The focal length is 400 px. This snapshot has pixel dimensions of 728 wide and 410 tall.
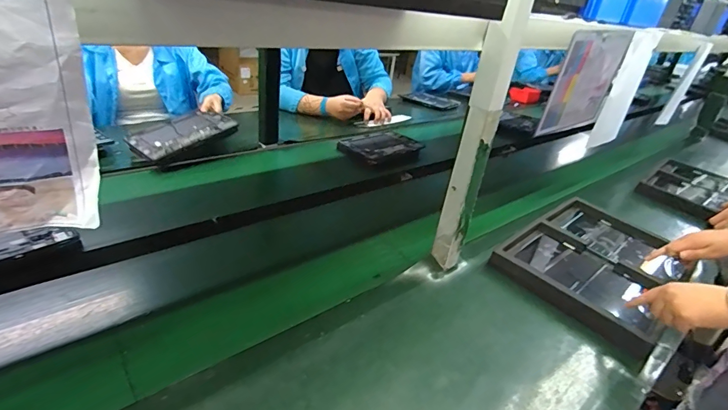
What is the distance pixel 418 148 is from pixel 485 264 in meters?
0.552

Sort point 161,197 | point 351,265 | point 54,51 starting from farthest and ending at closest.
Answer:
point 161,197 > point 351,265 > point 54,51

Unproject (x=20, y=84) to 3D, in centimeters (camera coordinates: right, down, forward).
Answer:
(-22.1, -7.7, 25.4)

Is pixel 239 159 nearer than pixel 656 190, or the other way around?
pixel 239 159

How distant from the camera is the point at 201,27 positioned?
1.042 ft

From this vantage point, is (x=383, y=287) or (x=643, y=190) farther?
(x=643, y=190)

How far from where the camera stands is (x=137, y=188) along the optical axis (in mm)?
827

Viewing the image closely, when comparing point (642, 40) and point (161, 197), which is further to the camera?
point (642, 40)

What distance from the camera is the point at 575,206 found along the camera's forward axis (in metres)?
1.025

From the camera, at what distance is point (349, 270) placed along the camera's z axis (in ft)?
2.409

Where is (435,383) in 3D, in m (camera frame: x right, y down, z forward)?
(0.100, 0.252, 0.560)

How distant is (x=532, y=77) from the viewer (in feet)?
8.009

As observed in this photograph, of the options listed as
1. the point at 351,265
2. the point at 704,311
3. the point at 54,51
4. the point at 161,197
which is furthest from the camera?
the point at 161,197

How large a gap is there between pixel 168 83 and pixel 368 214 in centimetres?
76.2

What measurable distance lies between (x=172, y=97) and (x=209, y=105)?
256 millimetres

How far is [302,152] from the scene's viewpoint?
45.64 inches

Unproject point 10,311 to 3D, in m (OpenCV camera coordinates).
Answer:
(-0.475, 0.143, 0.532)

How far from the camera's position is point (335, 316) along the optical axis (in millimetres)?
627

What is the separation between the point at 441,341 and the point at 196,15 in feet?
1.778

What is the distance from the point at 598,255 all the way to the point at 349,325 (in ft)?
1.969

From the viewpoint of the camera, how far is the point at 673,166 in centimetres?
144.5

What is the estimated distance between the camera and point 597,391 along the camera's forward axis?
0.581 metres

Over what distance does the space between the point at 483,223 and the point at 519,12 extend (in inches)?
20.45
